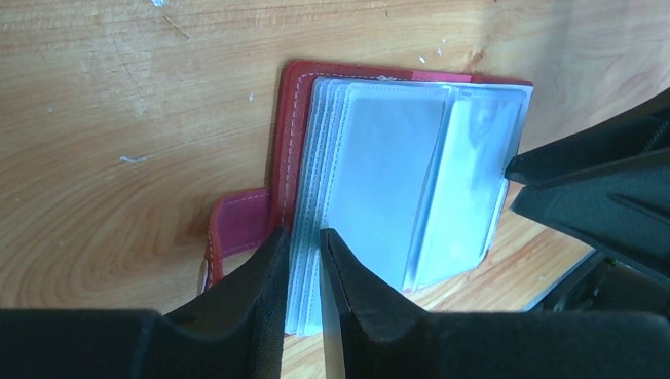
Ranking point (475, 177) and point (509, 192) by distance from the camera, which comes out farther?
point (509, 192)

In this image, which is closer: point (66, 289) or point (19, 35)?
point (19, 35)

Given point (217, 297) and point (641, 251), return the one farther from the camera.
point (641, 251)

